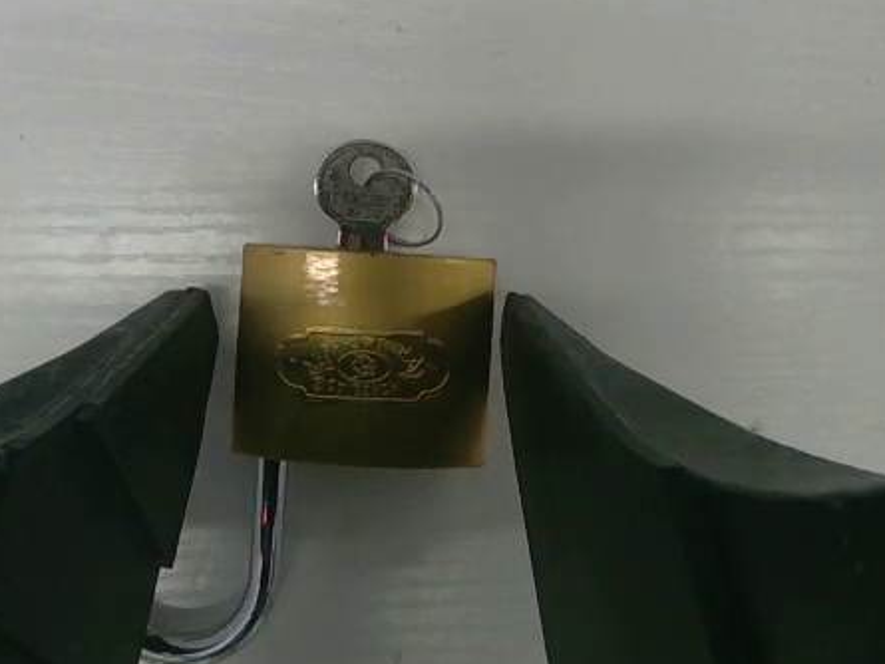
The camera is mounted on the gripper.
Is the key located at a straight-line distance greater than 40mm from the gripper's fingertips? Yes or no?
no

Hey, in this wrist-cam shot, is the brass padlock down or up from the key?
down

